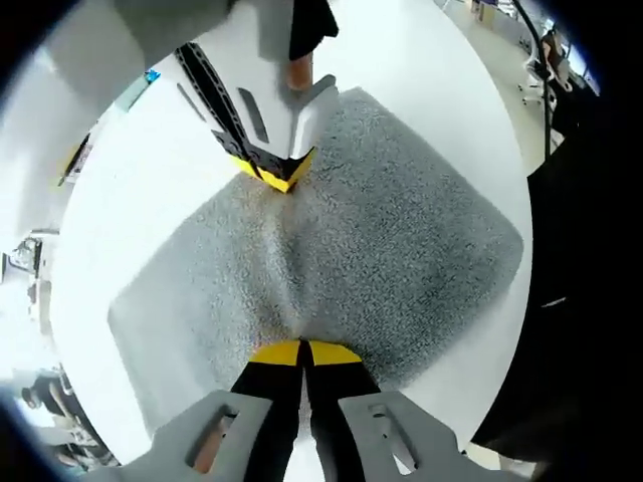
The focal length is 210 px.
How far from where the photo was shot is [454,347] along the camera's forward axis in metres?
0.096

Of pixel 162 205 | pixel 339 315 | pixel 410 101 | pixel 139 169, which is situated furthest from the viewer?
pixel 139 169

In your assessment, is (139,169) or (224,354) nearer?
(224,354)

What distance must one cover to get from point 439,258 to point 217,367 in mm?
164

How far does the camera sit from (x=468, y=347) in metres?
0.093

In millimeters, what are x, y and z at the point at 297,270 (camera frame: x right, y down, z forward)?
(-9, 16, 126)

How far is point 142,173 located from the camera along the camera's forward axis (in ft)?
0.702

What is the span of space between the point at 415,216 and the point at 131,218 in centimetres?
30.5

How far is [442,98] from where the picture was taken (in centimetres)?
13.9

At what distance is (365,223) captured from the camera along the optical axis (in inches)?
4.91

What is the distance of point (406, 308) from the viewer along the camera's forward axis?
0.353 feet

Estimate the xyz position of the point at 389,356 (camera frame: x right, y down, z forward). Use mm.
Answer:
(43, 64, 103)

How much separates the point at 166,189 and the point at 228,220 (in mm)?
109

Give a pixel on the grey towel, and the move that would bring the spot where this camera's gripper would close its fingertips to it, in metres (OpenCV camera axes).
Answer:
[402,241], offset (0.055, -0.052, -0.007)

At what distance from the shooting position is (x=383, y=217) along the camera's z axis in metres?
0.123

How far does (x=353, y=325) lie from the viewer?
11.2 cm

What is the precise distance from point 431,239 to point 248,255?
0.117m

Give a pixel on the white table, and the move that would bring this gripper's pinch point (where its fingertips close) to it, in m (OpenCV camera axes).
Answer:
(151, 181), offset (-0.198, -0.129, 0.074)

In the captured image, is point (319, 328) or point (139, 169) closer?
point (319, 328)
